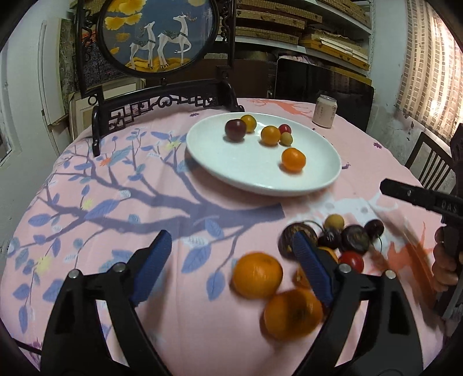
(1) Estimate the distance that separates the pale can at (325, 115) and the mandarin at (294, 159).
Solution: 30.3 cm.
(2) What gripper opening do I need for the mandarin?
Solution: 3.8 cm.
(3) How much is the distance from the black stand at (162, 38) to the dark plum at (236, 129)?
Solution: 29.3 cm.
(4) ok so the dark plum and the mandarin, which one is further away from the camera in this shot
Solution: The dark plum.
